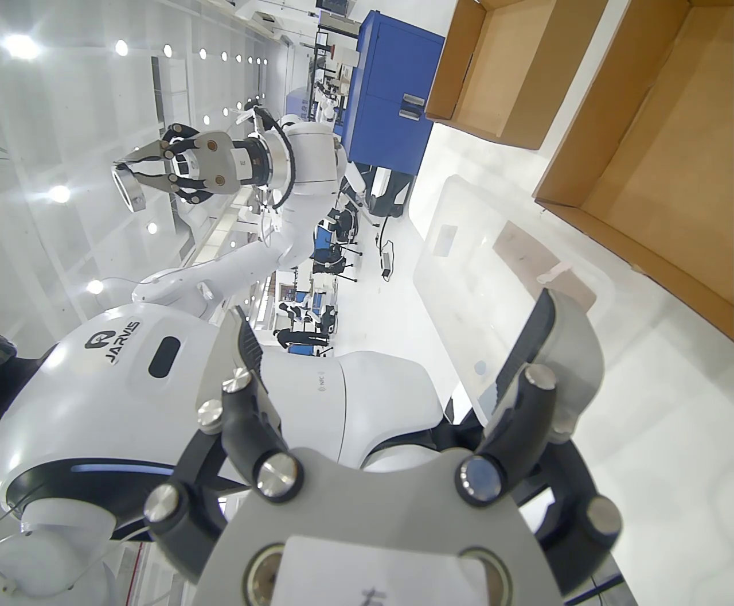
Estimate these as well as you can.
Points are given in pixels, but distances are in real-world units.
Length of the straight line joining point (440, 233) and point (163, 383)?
18.1 inches.
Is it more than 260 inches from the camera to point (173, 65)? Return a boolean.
False
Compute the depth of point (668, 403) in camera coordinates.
8.6 inches.
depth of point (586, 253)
12.0 inches.
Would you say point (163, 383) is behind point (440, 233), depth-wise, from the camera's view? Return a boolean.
False
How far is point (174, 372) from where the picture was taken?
13.6 inches.
